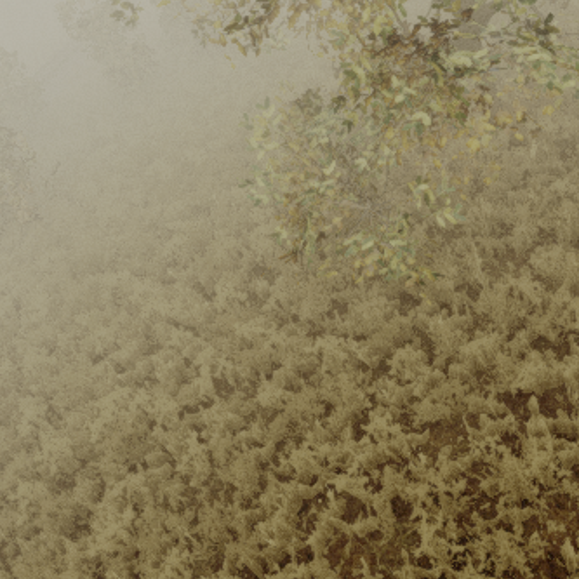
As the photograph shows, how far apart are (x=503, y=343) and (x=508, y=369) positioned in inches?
21.6

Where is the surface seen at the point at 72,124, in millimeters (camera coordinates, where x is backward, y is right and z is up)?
(-19844, -7957, 6139)

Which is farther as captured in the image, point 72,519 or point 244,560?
point 72,519

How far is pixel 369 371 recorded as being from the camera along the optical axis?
25.3 feet

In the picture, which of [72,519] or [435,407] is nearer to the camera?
[435,407]

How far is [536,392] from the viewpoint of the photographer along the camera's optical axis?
21.9 ft

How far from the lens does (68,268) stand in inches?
524

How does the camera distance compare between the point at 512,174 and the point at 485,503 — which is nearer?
the point at 485,503

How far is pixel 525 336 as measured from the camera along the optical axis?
716 centimetres

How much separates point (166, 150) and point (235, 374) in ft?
28.7

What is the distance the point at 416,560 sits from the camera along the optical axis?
6240 mm

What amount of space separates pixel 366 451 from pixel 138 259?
704 cm

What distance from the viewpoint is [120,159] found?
16276mm

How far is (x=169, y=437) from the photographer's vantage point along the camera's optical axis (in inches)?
328

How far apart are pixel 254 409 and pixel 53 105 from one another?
2082 centimetres

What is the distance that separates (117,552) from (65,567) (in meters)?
0.62

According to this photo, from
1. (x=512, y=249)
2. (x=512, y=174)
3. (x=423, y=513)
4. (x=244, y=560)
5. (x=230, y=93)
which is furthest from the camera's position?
(x=230, y=93)

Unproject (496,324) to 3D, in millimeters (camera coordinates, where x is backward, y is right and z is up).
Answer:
(-7220, 2651, -388)

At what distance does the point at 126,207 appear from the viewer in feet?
46.6

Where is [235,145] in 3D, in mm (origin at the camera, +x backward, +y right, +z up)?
(-14372, -1427, 3896)

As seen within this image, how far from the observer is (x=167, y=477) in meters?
8.27

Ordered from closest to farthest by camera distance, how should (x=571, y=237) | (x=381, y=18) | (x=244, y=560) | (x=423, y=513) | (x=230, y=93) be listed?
1. (x=381, y=18)
2. (x=423, y=513)
3. (x=244, y=560)
4. (x=571, y=237)
5. (x=230, y=93)

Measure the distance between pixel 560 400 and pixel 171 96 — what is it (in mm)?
16602
